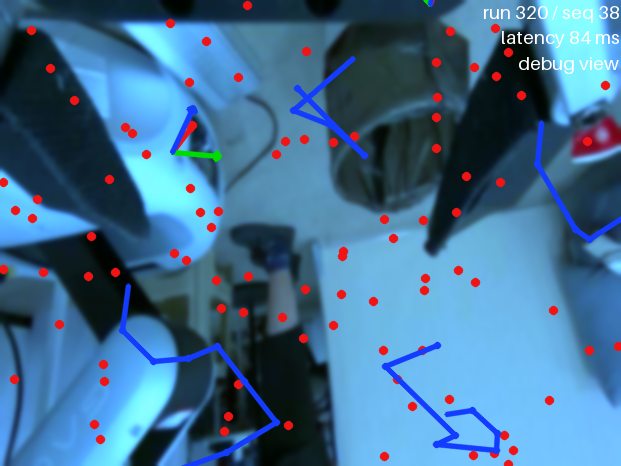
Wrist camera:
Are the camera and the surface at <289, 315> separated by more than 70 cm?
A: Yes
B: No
A
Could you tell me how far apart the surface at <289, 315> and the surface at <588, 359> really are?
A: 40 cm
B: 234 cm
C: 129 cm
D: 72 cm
C
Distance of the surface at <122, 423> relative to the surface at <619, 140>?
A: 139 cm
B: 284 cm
A
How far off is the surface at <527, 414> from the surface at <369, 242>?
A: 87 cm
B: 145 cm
A
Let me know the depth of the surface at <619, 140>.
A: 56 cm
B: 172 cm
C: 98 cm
C
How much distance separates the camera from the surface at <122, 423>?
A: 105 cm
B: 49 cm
B
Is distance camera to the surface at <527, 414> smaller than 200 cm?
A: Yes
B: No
A
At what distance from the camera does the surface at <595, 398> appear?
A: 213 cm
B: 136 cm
B
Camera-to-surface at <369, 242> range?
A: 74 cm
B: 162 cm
B
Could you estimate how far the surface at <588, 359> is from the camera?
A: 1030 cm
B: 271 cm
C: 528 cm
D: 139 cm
D
